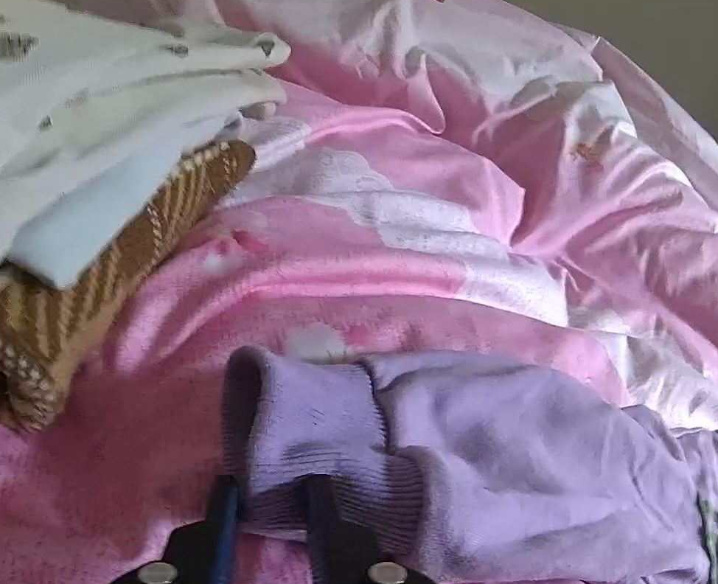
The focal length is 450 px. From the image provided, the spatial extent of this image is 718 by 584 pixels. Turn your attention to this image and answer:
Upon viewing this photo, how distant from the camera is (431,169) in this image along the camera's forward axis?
0.401m

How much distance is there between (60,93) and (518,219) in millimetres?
433

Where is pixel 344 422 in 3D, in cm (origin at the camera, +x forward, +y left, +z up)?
(13.5, 0.4, -4.0)

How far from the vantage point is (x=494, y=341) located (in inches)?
8.86

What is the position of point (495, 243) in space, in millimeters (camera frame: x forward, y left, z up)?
(353, -110, 41)

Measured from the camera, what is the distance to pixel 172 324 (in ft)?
0.616

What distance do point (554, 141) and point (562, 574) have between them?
44.9 cm

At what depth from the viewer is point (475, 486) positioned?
0.129 m

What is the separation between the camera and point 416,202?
335 millimetres

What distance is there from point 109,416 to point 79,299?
0.166 ft

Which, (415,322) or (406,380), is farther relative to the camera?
(415,322)

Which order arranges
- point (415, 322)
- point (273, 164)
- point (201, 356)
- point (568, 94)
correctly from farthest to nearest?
1. point (568, 94)
2. point (273, 164)
3. point (415, 322)
4. point (201, 356)

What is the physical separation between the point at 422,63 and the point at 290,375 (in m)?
0.454

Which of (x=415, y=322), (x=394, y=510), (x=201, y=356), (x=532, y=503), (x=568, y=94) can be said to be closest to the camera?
(x=394, y=510)

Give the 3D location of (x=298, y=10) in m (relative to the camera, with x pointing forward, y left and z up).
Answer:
(0.438, 0.049, 0.319)

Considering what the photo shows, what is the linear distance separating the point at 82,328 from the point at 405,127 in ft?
1.274

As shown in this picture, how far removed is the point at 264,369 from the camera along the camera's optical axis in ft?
0.405

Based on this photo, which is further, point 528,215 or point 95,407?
point 528,215

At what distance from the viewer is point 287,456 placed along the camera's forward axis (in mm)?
111

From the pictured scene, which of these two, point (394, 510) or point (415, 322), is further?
point (415, 322)

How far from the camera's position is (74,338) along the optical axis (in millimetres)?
134

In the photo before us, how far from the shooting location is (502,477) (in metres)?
0.154

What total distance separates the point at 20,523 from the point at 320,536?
0.100 m
